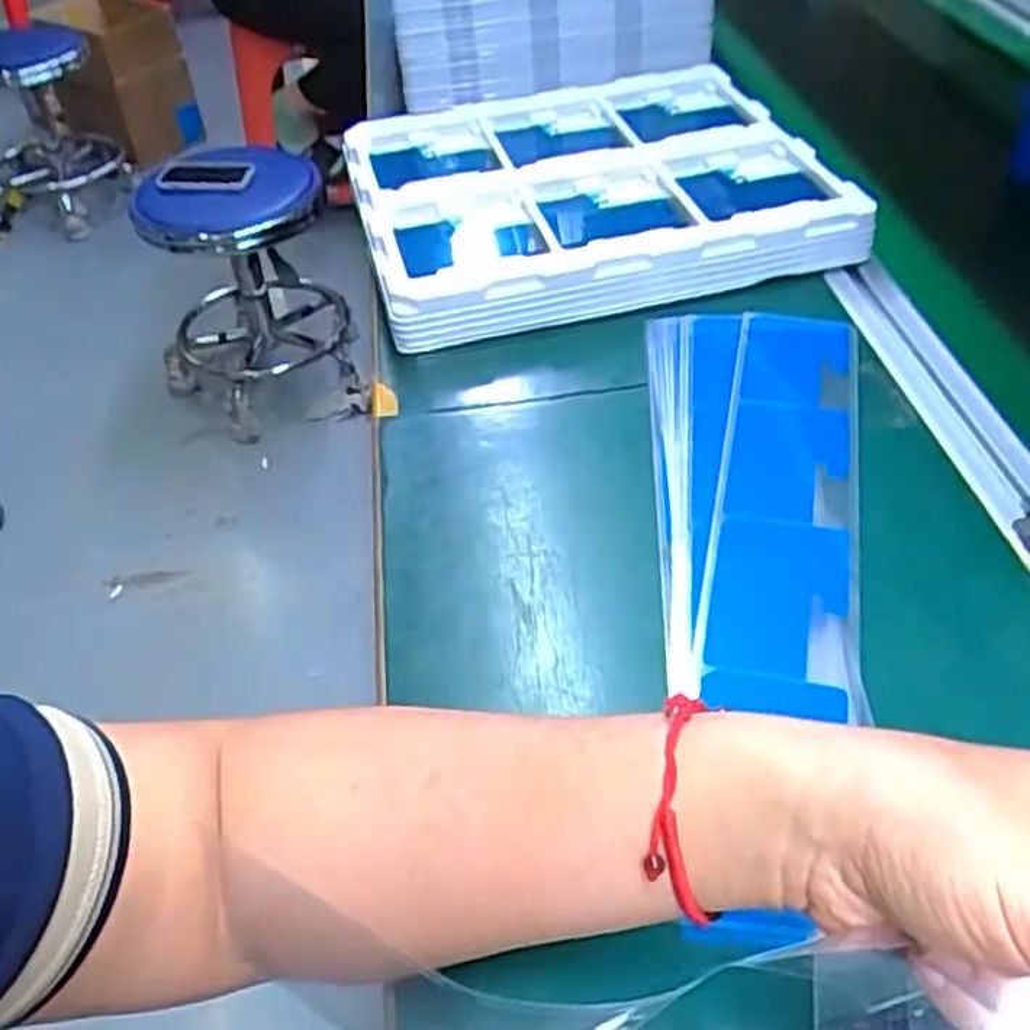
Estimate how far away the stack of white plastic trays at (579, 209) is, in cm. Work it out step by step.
Opposite edges: (381, 294), (873, 199)
Real size ≈ 36.2 cm
Size in pixels = √((873 - 381)² + (294 - 199)²) = 501 px
Focal length ≈ 920 px
Depth = focal length · real size / size in pixels = 920 · 36.2 / 501 = 66.5 cm
